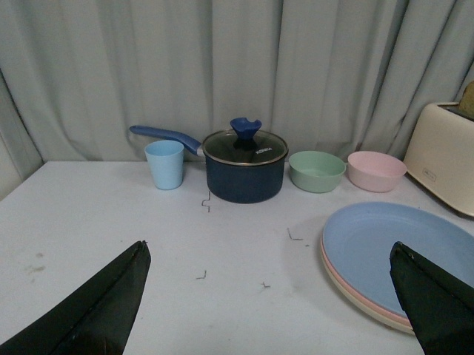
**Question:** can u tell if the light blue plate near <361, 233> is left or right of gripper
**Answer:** Right

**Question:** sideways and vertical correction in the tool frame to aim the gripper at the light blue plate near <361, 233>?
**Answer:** Right 7.6 in; down 9.5 in

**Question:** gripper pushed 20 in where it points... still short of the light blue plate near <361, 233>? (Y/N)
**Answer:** N

